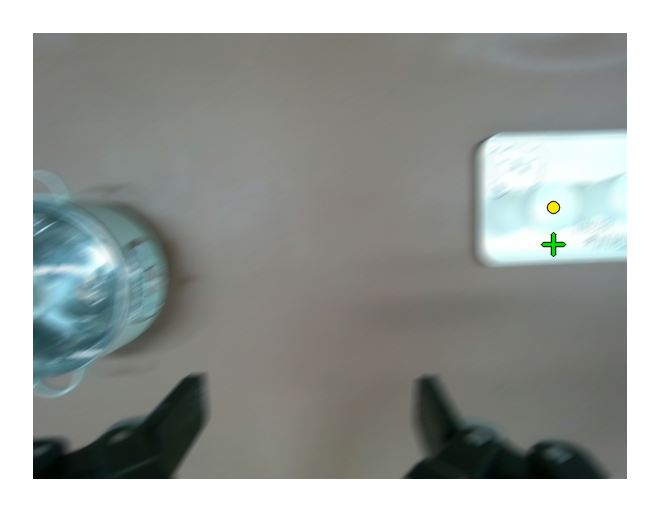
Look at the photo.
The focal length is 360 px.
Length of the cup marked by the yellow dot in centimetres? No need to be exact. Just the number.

11

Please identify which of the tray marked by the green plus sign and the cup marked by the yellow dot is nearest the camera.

cup

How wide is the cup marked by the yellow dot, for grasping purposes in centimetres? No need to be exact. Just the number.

7

